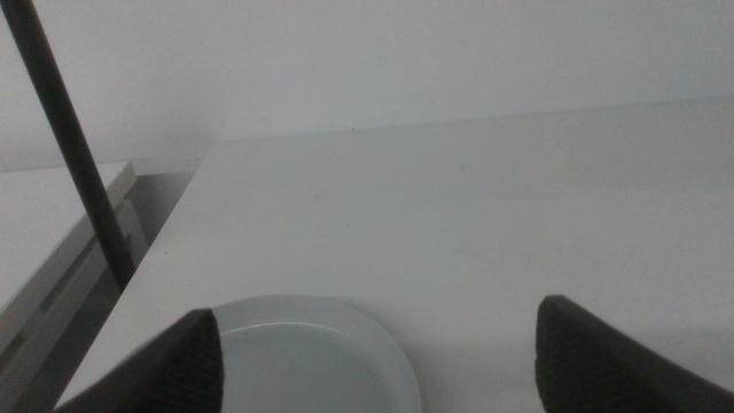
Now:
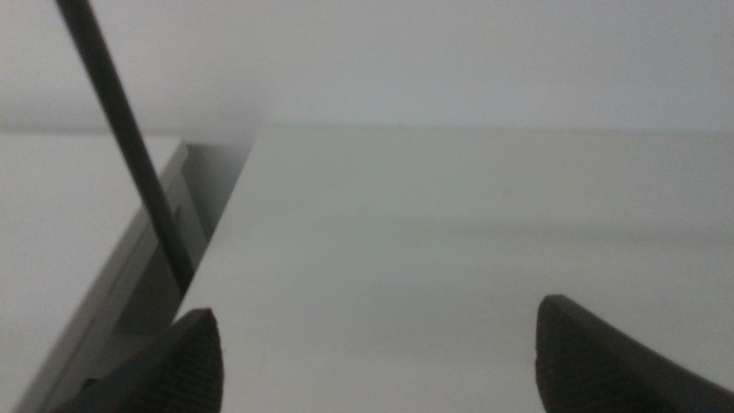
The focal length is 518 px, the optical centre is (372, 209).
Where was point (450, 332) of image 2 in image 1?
[412, 282]
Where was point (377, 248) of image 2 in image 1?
[332, 224]
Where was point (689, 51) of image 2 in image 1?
[616, 22]
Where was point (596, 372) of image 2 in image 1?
on the gripper
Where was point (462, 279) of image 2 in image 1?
[422, 238]
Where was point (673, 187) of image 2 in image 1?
[625, 146]
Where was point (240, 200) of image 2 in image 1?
[187, 203]
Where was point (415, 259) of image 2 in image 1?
[372, 228]
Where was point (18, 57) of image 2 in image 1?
out of view
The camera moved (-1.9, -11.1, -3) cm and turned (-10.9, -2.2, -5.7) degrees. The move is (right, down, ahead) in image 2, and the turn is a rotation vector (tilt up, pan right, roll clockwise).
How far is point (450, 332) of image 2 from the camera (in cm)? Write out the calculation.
Same point in image 1: (412, 282)
Lens distortion: small
Without the rotation = (412, 282) rotated by (10.9, 2.2, 5.7) degrees = (429, 188)
Disparity in y = 188 - 332 = -144 px
Pixels from centre = 188 - 209 = -21 px
Depth = (focal length × move down - pixels from centre × move ahead) / disparity = (518 × (-11.1) - (-21) × (-3)) / (-144) = (-5749.8 - 63) / (-144) = -5812.8 / (-144) = 40.4 cm
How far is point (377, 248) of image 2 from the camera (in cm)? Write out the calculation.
Same point in image 1: (332, 224)
Lens distortion: small
Without the rotation = (332, 224) rotated by (10.9, 2.2, 5.7) degrees = (355, 122)
Disparity in y = 122 - 248 = -126 px
Pixels from centre = 122 - 209 = -87 px
Depth = (focal length × move down - pixels from centre × move ahead) / disparity = (518 × (-11.1) - (-87) × (-3)) / (-126) = (-5749.8 - 261) / (-126) = -6010.8 / (-126) = 47.7 cm
